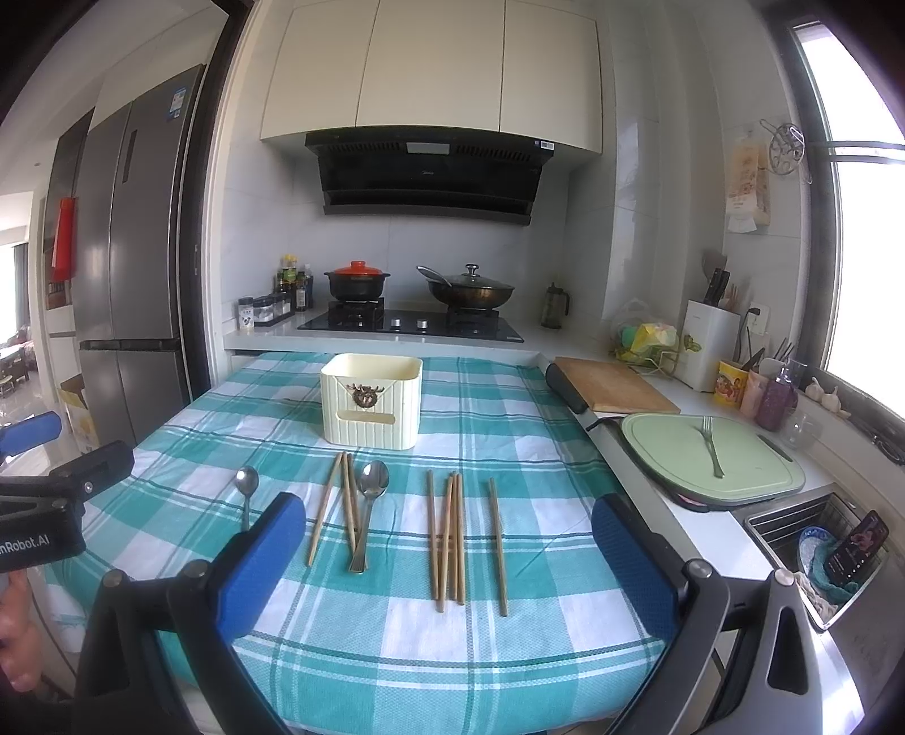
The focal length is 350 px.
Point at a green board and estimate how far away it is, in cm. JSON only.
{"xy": [667, 442], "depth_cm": 48.4}
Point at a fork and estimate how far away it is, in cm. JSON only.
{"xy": [705, 419], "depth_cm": 54.2}
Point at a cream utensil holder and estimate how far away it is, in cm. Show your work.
Location: (369, 394)
Edge pixels: (321, 398), (420, 404)
Span in pixels = √((420 − 321)² + (404 − 398)²) = 99 px
True span ≈ 16.1 cm
Depth = focal length × true span / span in pixels = 350 × 16.1 / 99 = 56.9 cm
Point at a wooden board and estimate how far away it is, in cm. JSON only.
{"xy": [611, 386], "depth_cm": 70.9}
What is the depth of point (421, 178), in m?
1.18
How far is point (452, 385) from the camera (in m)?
0.85
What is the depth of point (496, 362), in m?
1.03
